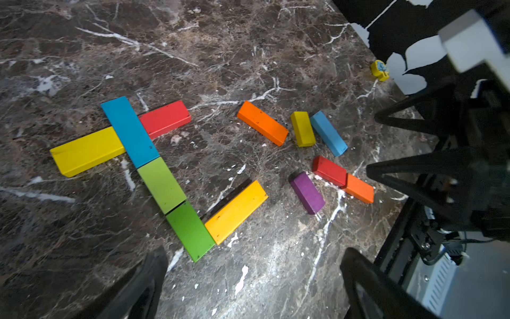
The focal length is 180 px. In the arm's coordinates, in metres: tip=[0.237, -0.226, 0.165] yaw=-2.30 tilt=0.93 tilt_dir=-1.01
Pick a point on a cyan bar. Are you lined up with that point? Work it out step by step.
Cyan bar: at (129, 132)
Going straight down, the gripper lands at: (211, 246)
Error right in the picture: about -0.111 m
Error up in the picture: about 0.121 m
Picture right, in the arm's axes = (cos(yaw), sin(yaw)) = (cos(-2.30), sin(-2.30)) = (-0.666, -0.746)
Picture up, in the arm's axes = (-sin(yaw), cos(yaw)) = (0.746, -0.666)
Move = error right * picture right + error up * picture up = -0.111 * (-0.666, -0.746) + 0.121 * (0.746, -0.666) = (0.164, 0.002) m
New position = tip + move = (0.237, -0.226) + (0.164, 0.002) = (0.401, -0.224) m
Length of the move = sqrt(0.164^2 + 0.002^2) = 0.164 m
Lined up (within 0.02 m)? 0.164 >= 0.02, so no
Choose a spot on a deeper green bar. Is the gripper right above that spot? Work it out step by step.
Deeper green bar: at (190, 230)
Going straight down, the gripper lands at: (211, 246)
Error right in the picture: about -0.026 m
Error up in the picture: about 0.016 m
Picture right, in the arm's axes = (cos(yaw), sin(yaw)) = (cos(-2.30), sin(-2.30)) = (-0.666, -0.746)
Picture up, in the arm's axes = (-sin(yaw), cos(yaw)) = (0.746, -0.666)
Move = error right * picture right + error up * picture up = -0.026 * (-0.666, -0.746) + 0.016 * (0.746, -0.666) = (0.029, 0.009) m
New position = tip + move = (0.237, -0.226) + (0.029, 0.009) = (0.266, -0.217) m
Length of the move = sqrt(0.029^2 + 0.009^2) = 0.030 m
Lined up (within 0.02 m)? 0.030 >= 0.02, so no
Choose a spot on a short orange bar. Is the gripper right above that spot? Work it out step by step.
Short orange bar: at (358, 189)
Going straight down, the gripper lands at: (211, 246)
Error right in the picture: about 0.257 m
Error up in the picture: about 0.082 m
Picture right, in the arm's axes = (cos(yaw), sin(yaw)) = (cos(-2.30), sin(-2.30)) = (-0.666, -0.746)
Picture up, in the arm's axes = (-sin(yaw), cos(yaw)) = (0.746, -0.666)
Move = error right * picture right + error up * picture up = 0.257 * (-0.666, -0.746) + 0.082 * (0.746, -0.666) = (-0.110, -0.246) m
New position = tip + move = (0.237, -0.226) + (-0.110, -0.246) = (0.127, -0.472) m
Length of the move = sqrt((-0.110)^2 + (-0.246)^2) = 0.269 m
Lined up (within 0.02 m)? 0.269 >= 0.02, so no
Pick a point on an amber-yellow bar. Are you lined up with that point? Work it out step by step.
Amber-yellow bar: at (236, 211)
Going straight down, the gripper lands at: (211, 246)
Error right in the picture: about 0.028 m
Error up in the picture: about 0.037 m
Picture right, in the arm's axes = (cos(yaw), sin(yaw)) = (cos(-2.30), sin(-2.30)) = (-0.666, -0.746)
Picture up, in the arm's axes = (-sin(yaw), cos(yaw)) = (0.746, -0.666)
Move = error right * picture right + error up * picture up = 0.028 * (-0.666, -0.746) + 0.037 * (0.746, -0.666) = (0.009, -0.046) m
New position = tip + move = (0.237, -0.226) + (0.009, -0.046) = (0.246, -0.272) m
Length of the move = sqrt(0.009^2 + (-0.046)^2) = 0.047 m
Lined up (within 0.02 m)? 0.047 >= 0.02, so no
